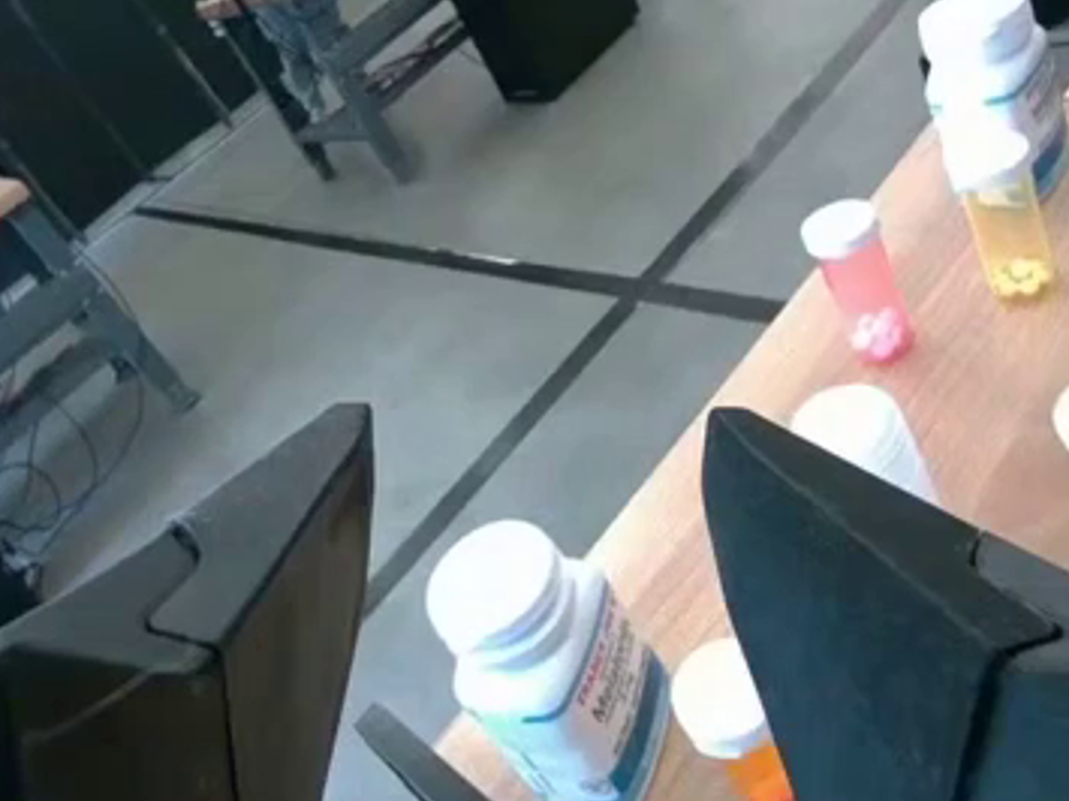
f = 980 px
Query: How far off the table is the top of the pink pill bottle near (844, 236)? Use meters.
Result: 0.06 m.
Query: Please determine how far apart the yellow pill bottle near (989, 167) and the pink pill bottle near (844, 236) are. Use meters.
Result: 0.05 m.
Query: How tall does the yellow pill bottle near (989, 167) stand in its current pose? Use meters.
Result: 0.06 m.
